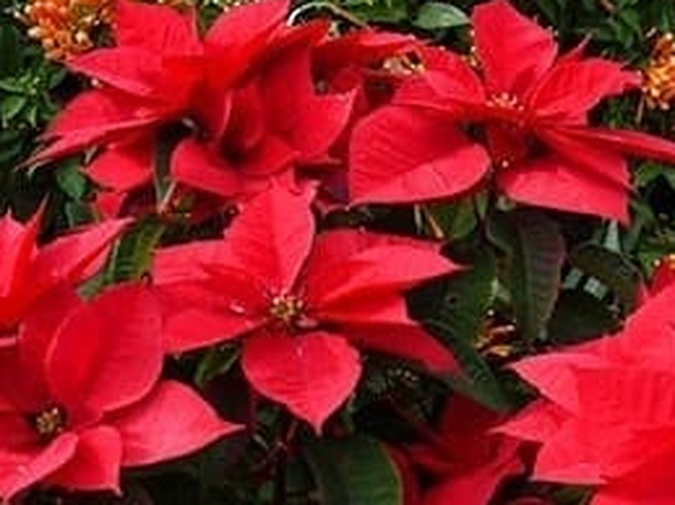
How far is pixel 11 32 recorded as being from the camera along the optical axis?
7.02 ft

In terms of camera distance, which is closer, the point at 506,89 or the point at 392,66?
the point at 506,89

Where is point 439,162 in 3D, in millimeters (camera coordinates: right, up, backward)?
(81, 72, -1386)

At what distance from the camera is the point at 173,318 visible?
1.26m

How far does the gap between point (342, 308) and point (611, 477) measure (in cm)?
25

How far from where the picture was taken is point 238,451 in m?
1.32

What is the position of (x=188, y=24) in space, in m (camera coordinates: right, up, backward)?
(-0.13, 0.20, -1.52)

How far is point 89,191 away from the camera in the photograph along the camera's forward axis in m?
2.11

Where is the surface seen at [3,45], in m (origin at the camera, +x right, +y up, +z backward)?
(-0.41, 0.25, -2.15)

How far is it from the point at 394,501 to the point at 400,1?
1149 mm

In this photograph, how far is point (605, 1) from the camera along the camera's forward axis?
7.86 feet

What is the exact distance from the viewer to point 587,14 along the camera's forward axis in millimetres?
2407

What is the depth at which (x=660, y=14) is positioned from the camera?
2408 mm

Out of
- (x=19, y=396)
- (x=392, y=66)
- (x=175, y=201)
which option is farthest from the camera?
(x=392, y=66)

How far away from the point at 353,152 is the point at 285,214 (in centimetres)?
13

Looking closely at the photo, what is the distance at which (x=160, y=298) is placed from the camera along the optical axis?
128 cm

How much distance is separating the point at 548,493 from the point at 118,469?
0.40 metres

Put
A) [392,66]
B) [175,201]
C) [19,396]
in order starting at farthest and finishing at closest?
[392,66], [175,201], [19,396]

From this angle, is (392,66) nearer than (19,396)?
No

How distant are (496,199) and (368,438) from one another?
24cm

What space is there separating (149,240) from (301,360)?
0.26 meters

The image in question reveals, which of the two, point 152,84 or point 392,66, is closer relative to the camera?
point 152,84

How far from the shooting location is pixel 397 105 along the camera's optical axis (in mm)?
1409
